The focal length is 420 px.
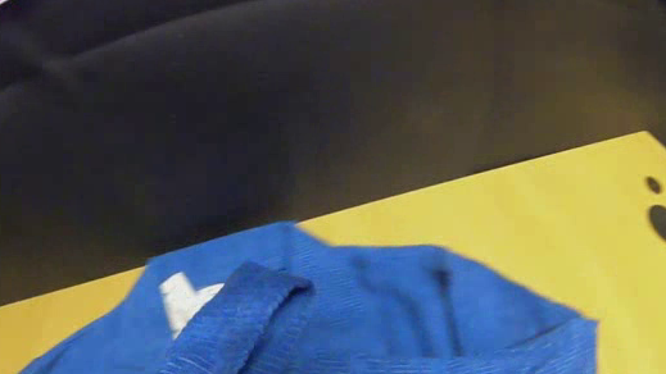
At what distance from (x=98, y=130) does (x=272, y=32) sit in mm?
155

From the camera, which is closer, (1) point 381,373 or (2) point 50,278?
(1) point 381,373

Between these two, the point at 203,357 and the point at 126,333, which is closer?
the point at 203,357

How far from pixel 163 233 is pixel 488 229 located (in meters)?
0.32

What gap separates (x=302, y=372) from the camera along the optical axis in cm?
25.4

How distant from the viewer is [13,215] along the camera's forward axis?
29.5cm

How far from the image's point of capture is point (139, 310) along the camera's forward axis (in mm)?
341

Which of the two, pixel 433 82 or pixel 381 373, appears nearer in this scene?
pixel 381 373

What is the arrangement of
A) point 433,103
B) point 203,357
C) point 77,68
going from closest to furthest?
point 203,357, point 77,68, point 433,103

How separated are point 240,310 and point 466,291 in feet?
0.66

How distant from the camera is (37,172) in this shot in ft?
0.91

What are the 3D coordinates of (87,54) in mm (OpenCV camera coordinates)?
(-149, -111, 230)

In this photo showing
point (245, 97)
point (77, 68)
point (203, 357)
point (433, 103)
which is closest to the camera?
point (203, 357)

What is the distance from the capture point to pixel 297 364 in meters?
0.26

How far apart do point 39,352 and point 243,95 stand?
363 mm

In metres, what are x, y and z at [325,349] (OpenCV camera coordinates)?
(0.001, 0.129, 0.277)

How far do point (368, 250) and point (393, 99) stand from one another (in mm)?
145

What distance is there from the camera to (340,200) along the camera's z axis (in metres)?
0.41

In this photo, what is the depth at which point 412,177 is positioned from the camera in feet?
1.33

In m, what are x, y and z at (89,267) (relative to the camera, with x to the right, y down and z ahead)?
(-0.260, 0.094, 0.377)

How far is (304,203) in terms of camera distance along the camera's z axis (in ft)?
1.29

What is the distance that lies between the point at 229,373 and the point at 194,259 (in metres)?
0.25

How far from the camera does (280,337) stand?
165mm
